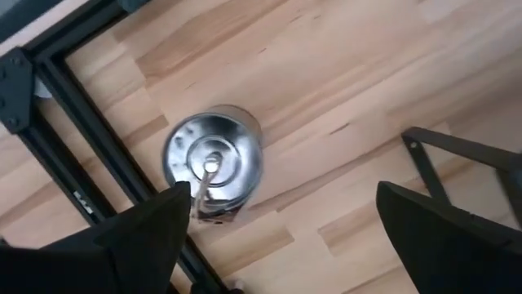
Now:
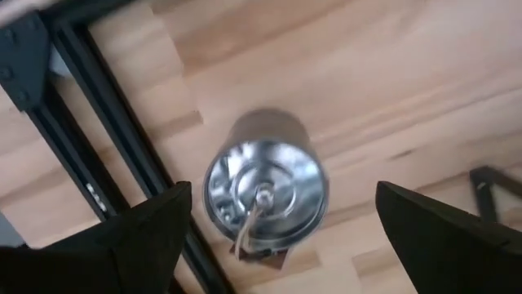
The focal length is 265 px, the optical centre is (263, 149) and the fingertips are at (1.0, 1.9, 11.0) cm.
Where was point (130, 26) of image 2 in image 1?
[98, 53]
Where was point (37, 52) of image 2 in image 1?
[23, 83]
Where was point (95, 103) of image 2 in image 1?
[76, 120]
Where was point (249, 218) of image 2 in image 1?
[203, 185]
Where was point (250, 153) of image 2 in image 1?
[197, 132]
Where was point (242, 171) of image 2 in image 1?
[192, 147]
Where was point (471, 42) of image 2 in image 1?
[375, 27]
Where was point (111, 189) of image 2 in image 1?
[96, 194]
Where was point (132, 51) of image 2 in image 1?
[102, 73]
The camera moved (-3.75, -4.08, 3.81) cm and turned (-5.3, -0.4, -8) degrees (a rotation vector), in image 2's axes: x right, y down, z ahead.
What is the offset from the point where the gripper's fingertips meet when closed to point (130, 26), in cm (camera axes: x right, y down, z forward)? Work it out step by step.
In image 1: (98, 53)
Lens distortion: small
With the camera's turn undone = (98, 53) rotated by (5.3, 0.4, 8) degrees = (111, 2)
Parallax in y = 2 - 26 = -24 px
Pixels from centre = 2 - 149 = -147 px
Depth = (focal length · move down - pixels from centre · move ahead) / parallax = (265 · (-4.08) - (-147) · 3.81) / (-24) = (-1081.2 - (-560.07)) / (-24) = -521.13 / (-24) = 21.7 cm
Right of the camera ≈ -11.0 cm
Down from the camera ≈ -10.2 cm
From the fingertips = (right, down, depth) - fingertips = (-11.0, -10.2, 21.7) - (1.0, 1.9, 11.0) = (-12.0, -12.1, 10.7) cm
Is that point where the fingertips would close? no
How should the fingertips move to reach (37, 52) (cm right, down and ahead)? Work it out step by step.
In image 1: (23, 83)
Lens distortion: small
With the camera's turn undone = (23, 83) rotated by (5.3, 0.4, 8) degrees = (32, 23)
Parallax in y = 23 - 52 = -29 px
Pixels from centre = 23 - 149 = -126 px
Depth = (focal length · move down - pixels from centre · move ahead) / parallax = (265 · (-4.08) - (-126) · 3.81) / (-29) = (-1081.2 - (-480.06)) / (-29) = -601.14 / (-29) = 20.7 cm
Right of the camera ≈ -17.9 cm
Down from the camera ≈ -7.7 cm
From the fingertips = (right, down, depth) - fingertips = (-17.9, -7.7, 20.7) - (1.0, 1.9, 11.0) = (-18.9, -9.6, 9.7) cm
Is that point where the fingertips would close? no
